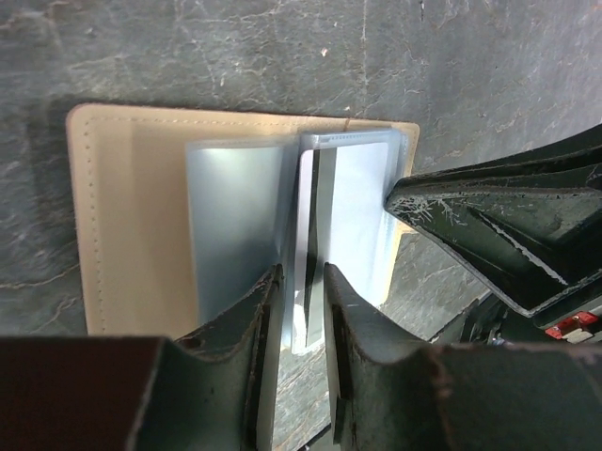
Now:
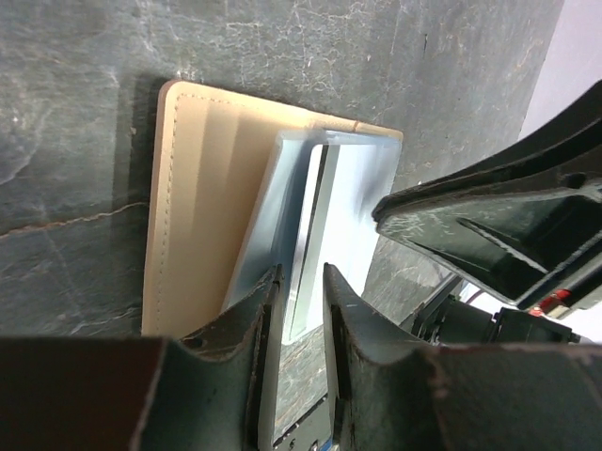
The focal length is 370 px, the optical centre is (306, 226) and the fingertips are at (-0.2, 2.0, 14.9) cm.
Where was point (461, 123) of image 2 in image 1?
[505, 94]
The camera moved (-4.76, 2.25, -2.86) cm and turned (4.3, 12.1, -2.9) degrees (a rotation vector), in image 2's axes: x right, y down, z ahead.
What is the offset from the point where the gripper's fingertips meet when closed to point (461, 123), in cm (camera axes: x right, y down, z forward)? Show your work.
In image 1: (505, 94)
Lens distortion: small
Without the rotation = (505, 94) rotated by (-4.3, -12.1, 2.9) degrees = (415, 141)
Shift in x = 415 − 461 = -46 px
Pixels from centre = 415 − 306 = 109 px
Depth = (focal length × move right − pixels from centre × move ahead) / shift = (370 × (-4.76) − 109 × (-2.86)) / (-46) = (-1761.2 − (-311.74)) / (-46) = -1449.46 / (-46) = 31.5 cm
Right of the camera ≈ 13.3 cm
Down from the camera ≈ -8.9 cm
From the fingertips = (right, down, depth) − fingertips = (13.3, -8.9, 31.5) − (-0.2, 2.0, 14.9) = (13.5, -10.9, 16.6) cm
If I closed now, would that point be between the fingertips? no
